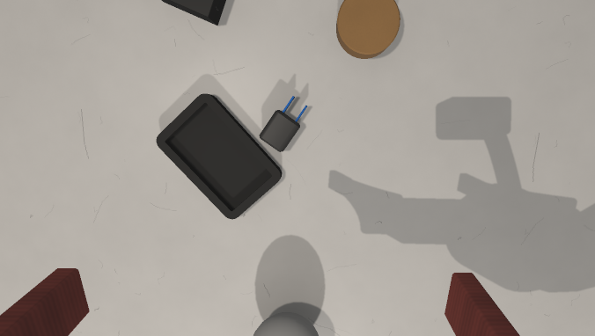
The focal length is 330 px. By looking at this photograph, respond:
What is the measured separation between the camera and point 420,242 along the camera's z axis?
0.294 m

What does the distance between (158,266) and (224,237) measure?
0.069 meters

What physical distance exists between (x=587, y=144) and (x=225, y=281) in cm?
34.2

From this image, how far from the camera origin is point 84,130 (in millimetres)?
300

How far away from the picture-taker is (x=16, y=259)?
32.3 cm

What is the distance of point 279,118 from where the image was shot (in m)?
0.269

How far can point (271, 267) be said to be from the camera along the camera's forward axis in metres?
0.307

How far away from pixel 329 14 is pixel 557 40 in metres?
0.185

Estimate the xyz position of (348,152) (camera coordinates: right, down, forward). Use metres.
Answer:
(0.044, -0.013, 0.286)

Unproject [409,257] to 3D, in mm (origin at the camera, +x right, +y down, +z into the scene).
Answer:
(103, 82, 297)

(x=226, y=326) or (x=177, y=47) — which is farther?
(x=226, y=326)

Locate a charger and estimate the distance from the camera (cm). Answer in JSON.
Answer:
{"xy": [281, 128], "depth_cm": 27.0}

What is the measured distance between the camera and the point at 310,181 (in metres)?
0.292

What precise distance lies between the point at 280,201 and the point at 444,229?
15.0cm

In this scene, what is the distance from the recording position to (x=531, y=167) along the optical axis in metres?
0.277

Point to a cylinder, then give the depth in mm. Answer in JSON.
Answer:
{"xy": [367, 22], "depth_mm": 249}

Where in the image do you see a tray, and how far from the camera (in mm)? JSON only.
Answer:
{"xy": [218, 156], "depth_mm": 292}

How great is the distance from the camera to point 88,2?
11.15 inches
